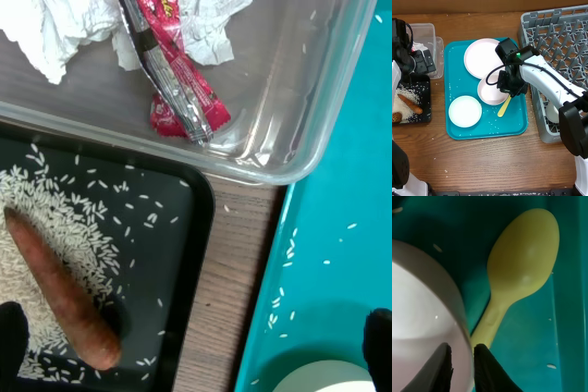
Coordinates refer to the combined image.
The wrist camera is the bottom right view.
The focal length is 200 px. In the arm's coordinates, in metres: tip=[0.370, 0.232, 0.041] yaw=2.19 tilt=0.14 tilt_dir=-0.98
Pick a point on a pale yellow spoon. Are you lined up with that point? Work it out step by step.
Pale yellow spoon: pixel (519, 272)
Where the gripper would land: (469, 310)
Gap right in the image ≈ 0.027 m
Gap up in the image ≈ 0.031 m
Image right, in the arm's axes = (cos(yaw), sin(yaw)) = (cos(2.19), sin(2.19)) = (-0.580, 0.814)
Image up, in the arm's axes = (-sin(yaw), cos(yaw)) = (-0.814, -0.580)
Move = gap right · image right + gap up · image up = 0.027 · (-0.580, 0.814) + 0.031 · (-0.814, -0.580) = (-0.041, 0.004) m
Target = tip + move = (0.370, 0.232) + (-0.041, 0.004) = (0.329, 0.236) m
Length of the move = √((-0.041)² + 0.004²) = 0.041 m
Lined up (within 0.02 m)? 0.041 ≥ 0.02, so no
